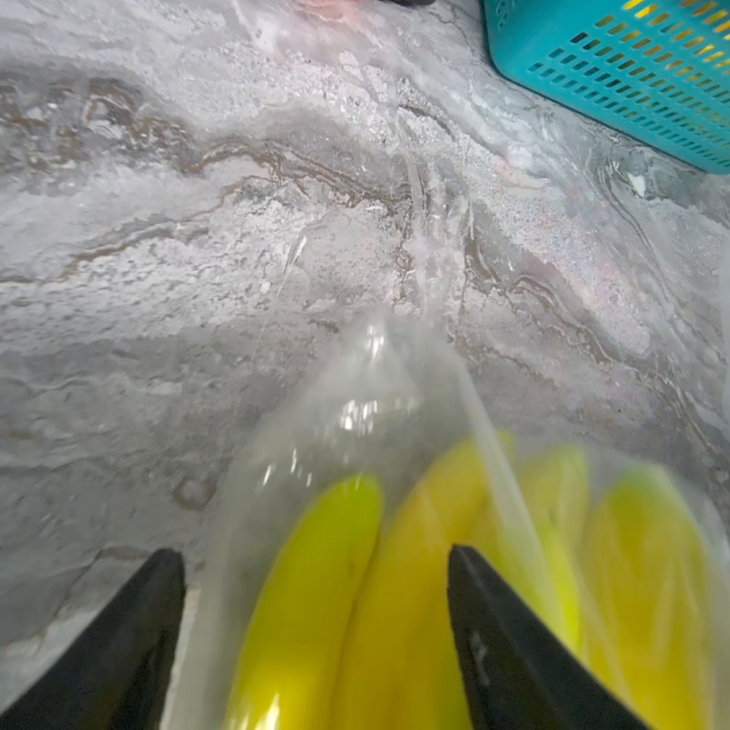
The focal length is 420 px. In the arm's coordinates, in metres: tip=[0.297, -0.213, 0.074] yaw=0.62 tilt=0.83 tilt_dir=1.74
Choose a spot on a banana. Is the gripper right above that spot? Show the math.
Banana: pixel (287, 666)
Spot straight below the gripper: (244, 531)
Offset right in the picture ≈ 0.003 m
Offset up in the picture ≈ -0.028 m
Picture right, in the arm's axes = (cos(yaw), sin(yaw)) = (cos(0.62), sin(0.62)) = (0.814, 0.581)
Picture up, in the arm's axes = (-sin(yaw), cos(yaw)) = (-0.581, 0.814)
Move = offset right × picture right + offset up × picture up = 0.003 × (0.814, 0.581) + (-0.028) × (-0.581, 0.814) = (0.019, -0.021) m
Target = tip + move = (0.297, -0.213) + (0.019, -0.021) = (0.316, -0.234) m
Length of the move = √(0.019² + (-0.021)²) = 0.028 m
Lined up (within 0.02 m)? 0.028 ≥ 0.02, so no
